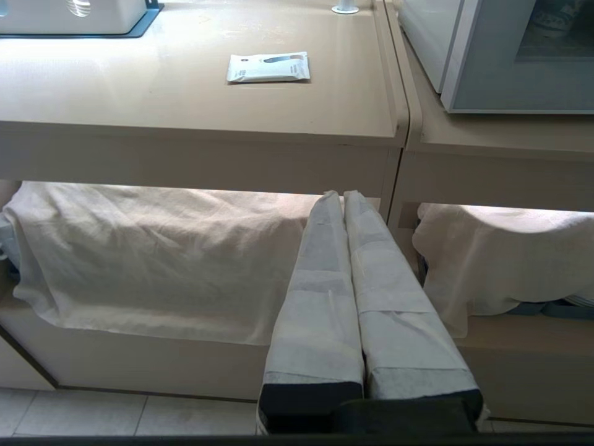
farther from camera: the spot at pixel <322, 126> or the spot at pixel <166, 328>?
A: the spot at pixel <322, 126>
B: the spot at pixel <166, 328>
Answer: B
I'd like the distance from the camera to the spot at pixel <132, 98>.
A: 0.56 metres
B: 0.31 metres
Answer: A
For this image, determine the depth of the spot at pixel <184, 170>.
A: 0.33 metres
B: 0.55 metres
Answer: B
